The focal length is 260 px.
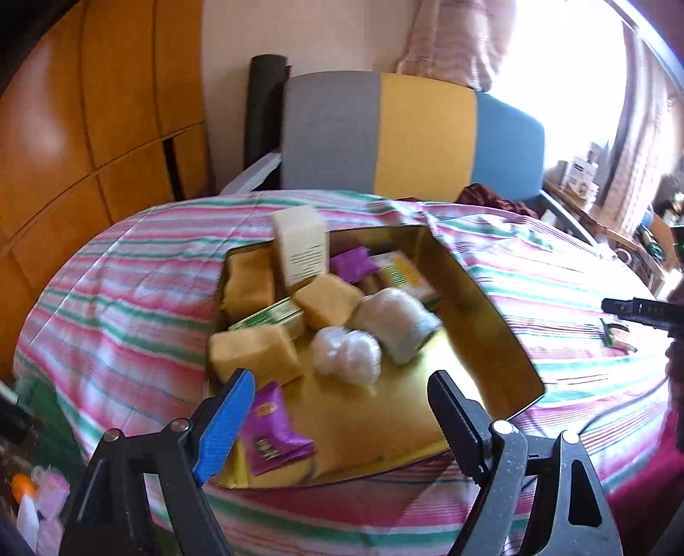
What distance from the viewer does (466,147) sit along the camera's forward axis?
807 mm

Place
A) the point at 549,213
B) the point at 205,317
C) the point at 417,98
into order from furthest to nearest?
1. the point at 549,213
2. the point at 417,98
3. the point at 205,317

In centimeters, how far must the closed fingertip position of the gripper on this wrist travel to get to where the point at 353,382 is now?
9.3

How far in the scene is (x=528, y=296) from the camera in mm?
337

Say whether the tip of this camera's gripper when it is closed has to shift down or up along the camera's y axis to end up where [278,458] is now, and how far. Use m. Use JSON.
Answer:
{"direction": "down", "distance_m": 0.088}

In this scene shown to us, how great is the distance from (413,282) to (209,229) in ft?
1.273

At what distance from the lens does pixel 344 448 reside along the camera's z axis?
19.5 cm

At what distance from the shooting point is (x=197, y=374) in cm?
24.0

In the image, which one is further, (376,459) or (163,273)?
(163,273)

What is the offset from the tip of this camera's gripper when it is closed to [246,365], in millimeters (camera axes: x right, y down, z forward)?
(-72, 17, 60)

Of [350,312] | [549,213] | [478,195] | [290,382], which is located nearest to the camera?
[290,382]

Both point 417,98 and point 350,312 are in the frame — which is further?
point 417,98

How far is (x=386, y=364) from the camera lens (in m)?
0.255

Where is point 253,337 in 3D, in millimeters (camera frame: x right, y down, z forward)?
(-70, 31, 202)

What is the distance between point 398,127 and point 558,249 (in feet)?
2.295

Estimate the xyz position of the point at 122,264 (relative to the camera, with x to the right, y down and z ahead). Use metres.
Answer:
(-0.428, -0.068, 0.381)

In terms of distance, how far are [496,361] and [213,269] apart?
399 millimetres

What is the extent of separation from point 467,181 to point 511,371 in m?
0.919

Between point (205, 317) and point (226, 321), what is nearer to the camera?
point (226, 321)

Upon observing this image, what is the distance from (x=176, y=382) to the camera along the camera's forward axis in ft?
0.751

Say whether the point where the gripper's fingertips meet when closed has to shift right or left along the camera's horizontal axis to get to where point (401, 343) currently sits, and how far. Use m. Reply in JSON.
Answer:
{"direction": "right", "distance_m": 0.057}

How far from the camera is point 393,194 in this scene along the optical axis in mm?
957

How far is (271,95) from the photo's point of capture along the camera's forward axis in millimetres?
829

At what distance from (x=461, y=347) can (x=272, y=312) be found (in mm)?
209

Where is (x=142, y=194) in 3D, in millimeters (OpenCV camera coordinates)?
(-761, -403, 737)

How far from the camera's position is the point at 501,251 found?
41.4 centimetres

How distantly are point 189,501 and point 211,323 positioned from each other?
0.204 metres
